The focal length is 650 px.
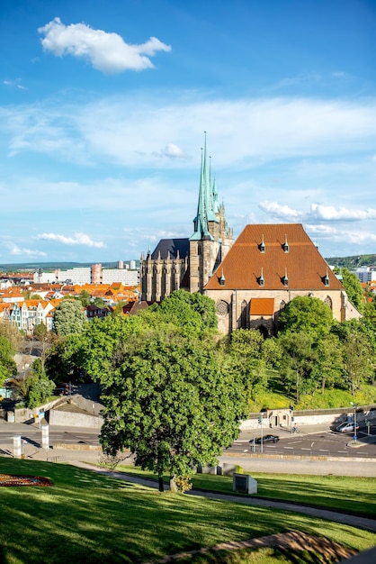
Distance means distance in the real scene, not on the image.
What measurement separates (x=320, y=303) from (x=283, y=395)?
15.3m

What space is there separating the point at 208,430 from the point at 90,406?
3341 cm

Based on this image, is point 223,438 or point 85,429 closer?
point 223,438

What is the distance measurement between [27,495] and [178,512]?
16.7 ft

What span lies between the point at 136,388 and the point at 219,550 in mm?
12851

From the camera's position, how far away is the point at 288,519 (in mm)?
22547

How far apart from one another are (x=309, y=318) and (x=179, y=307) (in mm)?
15292

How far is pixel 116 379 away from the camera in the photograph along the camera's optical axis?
3034 cm

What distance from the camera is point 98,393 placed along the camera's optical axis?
64.8 meters

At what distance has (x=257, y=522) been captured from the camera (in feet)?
68.8

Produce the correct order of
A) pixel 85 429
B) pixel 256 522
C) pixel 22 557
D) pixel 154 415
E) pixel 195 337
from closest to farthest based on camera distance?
pixel 22 557 → pixel 256 522 → pixel 154 415 → pixel 85 429 → pixel 195 337

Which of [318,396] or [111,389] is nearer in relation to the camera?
[111,389]

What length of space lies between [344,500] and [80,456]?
21.0m

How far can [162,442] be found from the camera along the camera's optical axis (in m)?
28.0

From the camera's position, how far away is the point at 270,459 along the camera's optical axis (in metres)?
44.4

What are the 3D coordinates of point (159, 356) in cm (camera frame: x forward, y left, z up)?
(3014, 132, -345)

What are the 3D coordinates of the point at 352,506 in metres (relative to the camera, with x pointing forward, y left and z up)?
(27.73, -7.03, -9.61)

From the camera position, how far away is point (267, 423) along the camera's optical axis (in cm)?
5797

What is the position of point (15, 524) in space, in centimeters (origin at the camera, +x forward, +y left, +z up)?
(1741, 463, -652)

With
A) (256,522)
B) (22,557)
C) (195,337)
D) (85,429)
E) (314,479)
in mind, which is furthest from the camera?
(195,337)

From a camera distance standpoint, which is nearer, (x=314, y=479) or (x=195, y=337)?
(x=314, y=479)

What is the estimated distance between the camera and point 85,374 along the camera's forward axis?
73.5 m

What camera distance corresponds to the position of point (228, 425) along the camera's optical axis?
98.0 ft
